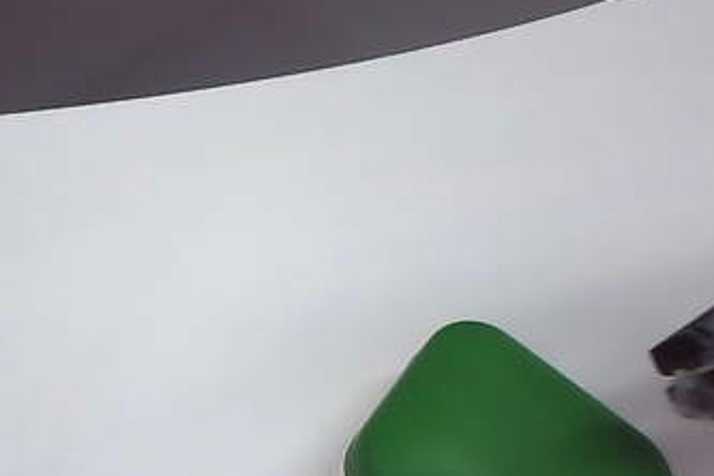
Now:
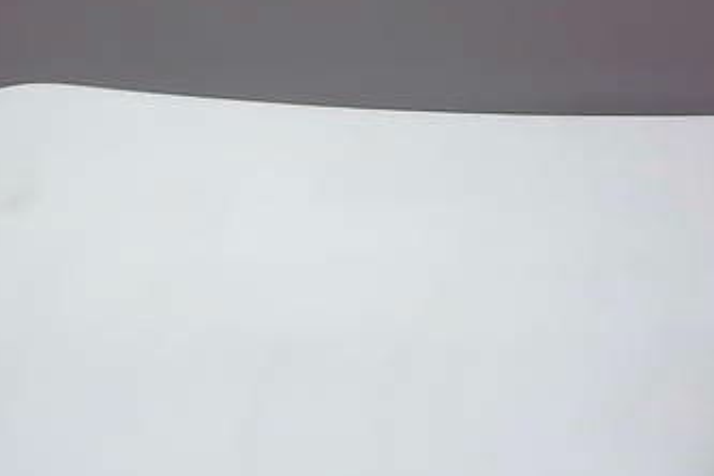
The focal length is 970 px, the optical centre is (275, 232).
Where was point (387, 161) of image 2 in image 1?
[13, 195]
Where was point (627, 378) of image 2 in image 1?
[274, 427]
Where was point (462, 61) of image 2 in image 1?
out of view
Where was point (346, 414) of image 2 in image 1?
out of view
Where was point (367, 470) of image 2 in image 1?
out of view
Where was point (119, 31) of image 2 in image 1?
out of view
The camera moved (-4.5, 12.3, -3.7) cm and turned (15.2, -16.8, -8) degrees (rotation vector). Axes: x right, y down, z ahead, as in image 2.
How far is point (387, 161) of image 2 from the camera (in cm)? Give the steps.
Same point in image 1: (13, 195)
Lens distortion: small
Without the rotation = (13, 195) rotated by (-15.2, 16.8, 8) degrees = (291, 438)
Parallax in y = 438 - 161 = 277 px
Pixels from centre = 438 - 232 = 206 px
Depth = (focal length * move down - pixels from centre * move ahead) / parallax = (970 * 12.3 - 206 * (-3.7)) / 277 = (11931 - (-762.2)) / 277 = 12693.2 / 277 = 45.8 cm
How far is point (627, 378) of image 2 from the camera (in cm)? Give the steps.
Same point in image 1: (274, 427)
Lens distortion: small
Without the rotation = (274, 427) rotated by (-15.2, 16.8, 8) degrees = (530, 752)
Parallax in y = 752 - 378 = 374 px
Pixels from centre = 752 - 232 = 520 px
Depth = (focal length * move down - pixels from centre * move ahead) / parallax = (970 * 12.3 - 520 * (-3.7)) / 374 = (11931 - (-1924)) / 374 = 13855 / 374 = 37.0 cm
